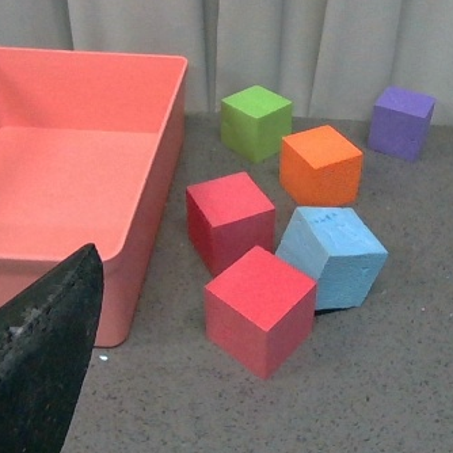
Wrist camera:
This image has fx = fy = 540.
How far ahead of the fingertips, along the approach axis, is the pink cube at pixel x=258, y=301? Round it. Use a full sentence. The fingertips would draw level with the pink cube at pixel x=258, y=301 after a forward move of 20 cm.
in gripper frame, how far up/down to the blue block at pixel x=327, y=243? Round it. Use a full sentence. The gripper's vertical error to the blue block at pixel x=327, y=243, expressed in its own frame, is 19 cm down.
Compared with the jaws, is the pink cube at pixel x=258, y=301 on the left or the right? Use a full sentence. Measured against the claw, the pink cube at pixel x=258, y=301 lies left.
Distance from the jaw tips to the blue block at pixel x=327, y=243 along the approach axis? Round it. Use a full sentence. In the gripper's forward direction, the gap from the tips to the blue block at pixel x=327, y=243 measures 25 cm.
